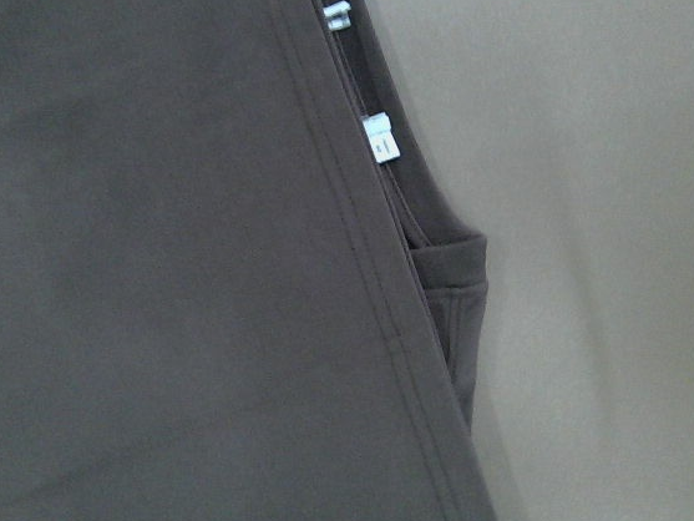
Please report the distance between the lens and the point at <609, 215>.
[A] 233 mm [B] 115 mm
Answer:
A
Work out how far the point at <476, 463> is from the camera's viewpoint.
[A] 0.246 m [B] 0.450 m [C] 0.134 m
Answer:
A
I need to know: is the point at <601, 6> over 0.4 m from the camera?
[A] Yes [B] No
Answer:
B
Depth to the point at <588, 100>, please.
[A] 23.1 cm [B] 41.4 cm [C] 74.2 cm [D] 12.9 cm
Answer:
A
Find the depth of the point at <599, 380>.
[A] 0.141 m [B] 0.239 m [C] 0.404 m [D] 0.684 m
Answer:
B
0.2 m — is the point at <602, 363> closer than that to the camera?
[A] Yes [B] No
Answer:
B
